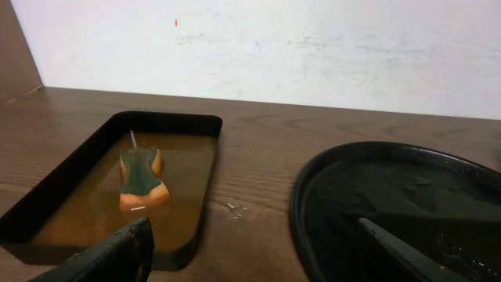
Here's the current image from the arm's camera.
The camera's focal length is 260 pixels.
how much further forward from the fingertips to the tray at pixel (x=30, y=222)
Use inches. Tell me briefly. About 5.1 inches, forward only.
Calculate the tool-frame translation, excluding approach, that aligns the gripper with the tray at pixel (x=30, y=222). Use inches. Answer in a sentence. Move 9.2 inches to the left and 4.8 inches down.
